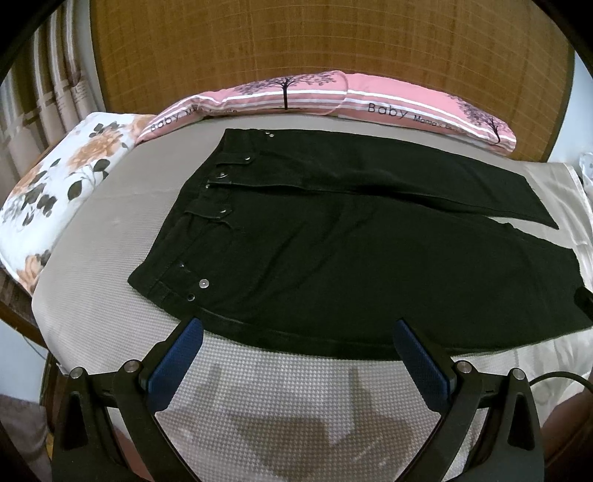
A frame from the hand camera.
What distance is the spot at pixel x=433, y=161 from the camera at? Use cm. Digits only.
35.3

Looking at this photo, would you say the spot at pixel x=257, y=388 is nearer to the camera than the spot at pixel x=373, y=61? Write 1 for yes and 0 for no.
1

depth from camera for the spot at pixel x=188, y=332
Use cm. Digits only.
9.4

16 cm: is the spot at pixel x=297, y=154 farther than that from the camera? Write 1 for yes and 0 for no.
1

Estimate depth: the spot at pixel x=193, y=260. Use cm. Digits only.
21.8

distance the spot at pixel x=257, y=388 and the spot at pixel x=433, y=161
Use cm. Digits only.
44.7

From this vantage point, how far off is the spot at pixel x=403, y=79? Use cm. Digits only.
48.5

